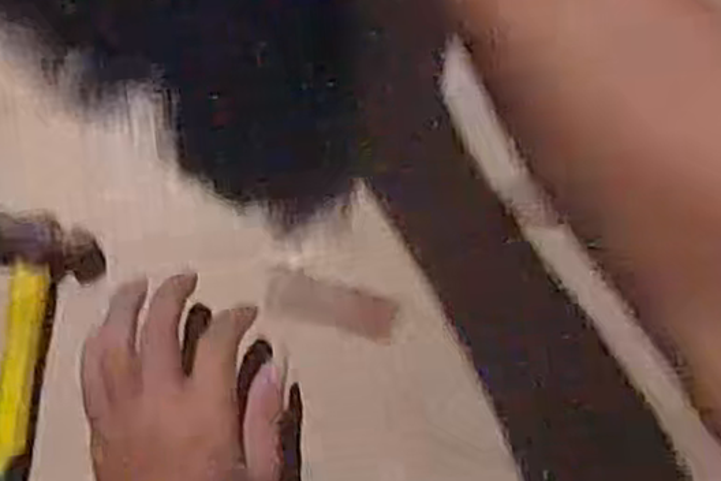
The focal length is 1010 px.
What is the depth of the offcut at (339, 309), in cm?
61.0
